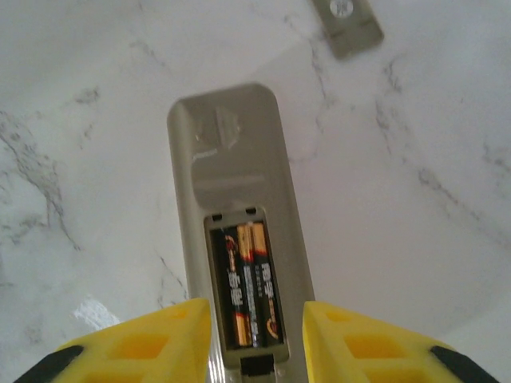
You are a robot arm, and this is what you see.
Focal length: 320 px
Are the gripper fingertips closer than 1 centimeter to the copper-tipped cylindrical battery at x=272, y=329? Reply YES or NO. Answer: NO
